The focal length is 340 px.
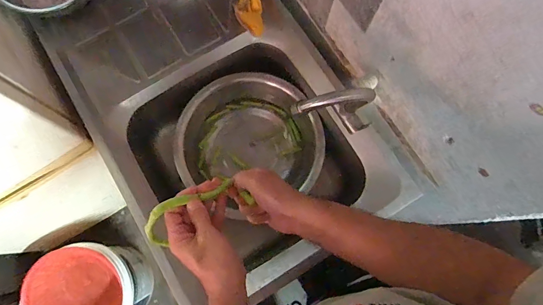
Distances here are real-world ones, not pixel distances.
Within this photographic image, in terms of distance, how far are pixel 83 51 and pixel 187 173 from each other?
0.355m

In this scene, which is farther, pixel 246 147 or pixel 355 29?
pixel 246 147

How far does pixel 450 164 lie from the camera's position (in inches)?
24.03

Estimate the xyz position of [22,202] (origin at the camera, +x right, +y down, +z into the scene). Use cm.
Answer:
(-78.4, 15.7, 103.0)

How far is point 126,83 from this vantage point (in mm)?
732

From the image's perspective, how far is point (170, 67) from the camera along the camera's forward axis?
758 millimetres

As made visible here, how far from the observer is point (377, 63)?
64.3cm

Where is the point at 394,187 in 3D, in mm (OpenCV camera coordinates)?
(243, 69, 704)

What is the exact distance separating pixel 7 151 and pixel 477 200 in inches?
32.56

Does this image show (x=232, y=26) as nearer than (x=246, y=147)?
Yes

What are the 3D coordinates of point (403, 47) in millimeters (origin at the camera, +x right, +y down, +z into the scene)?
(207, -167, 553)

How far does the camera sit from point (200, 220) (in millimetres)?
430

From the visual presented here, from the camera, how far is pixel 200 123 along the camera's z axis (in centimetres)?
84.8

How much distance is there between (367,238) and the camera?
423mm

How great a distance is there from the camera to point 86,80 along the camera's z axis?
28.36 inches

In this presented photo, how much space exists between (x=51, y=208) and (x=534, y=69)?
50.45 inches

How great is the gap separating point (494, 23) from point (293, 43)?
43.2 cm

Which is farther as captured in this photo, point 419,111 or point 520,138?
point 419,111

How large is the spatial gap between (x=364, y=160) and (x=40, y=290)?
3.542 feet

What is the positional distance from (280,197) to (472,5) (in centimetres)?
31.9

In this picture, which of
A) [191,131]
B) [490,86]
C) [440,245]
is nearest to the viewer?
[440,245]

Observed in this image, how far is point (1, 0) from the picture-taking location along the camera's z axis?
0.678 m

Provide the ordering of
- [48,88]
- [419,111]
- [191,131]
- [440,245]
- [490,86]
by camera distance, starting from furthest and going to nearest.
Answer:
[191,131] → [48,88] → [419,111] → [490,86] → [440,245]
